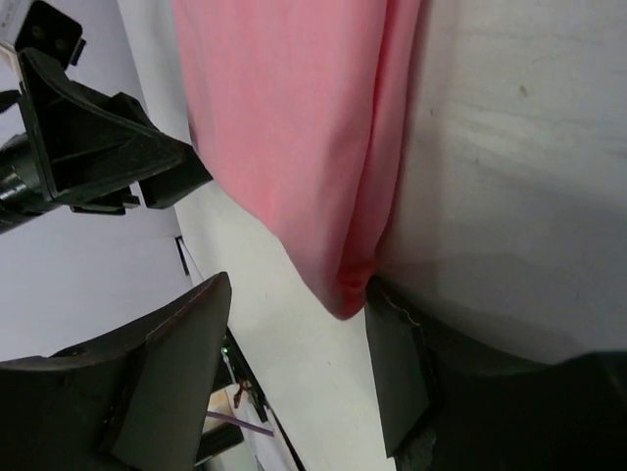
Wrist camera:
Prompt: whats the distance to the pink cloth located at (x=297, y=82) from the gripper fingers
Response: 72 millimeters

